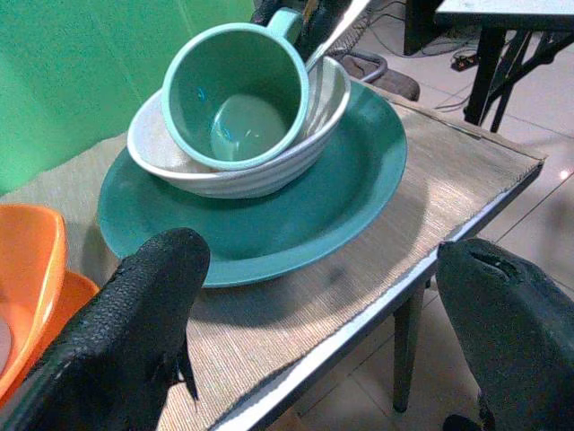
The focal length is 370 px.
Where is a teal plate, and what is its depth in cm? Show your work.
Location: (297, 215)
Endpoints: (105, 241), (407, 152)
Apparent span = √((407 − 105)² + (241 − 152)²) = 315 px
Real span ≈ 20.4 cm
Distance from the camera = focal length × real span ÷ apparent span = 370 × 20.4 ÷ 315 = 24.0 cm
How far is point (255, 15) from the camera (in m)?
0.23
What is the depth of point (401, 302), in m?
0.22
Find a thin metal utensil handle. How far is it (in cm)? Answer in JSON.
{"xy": [334, 36], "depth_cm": 23.3}
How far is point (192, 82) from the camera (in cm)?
22.8
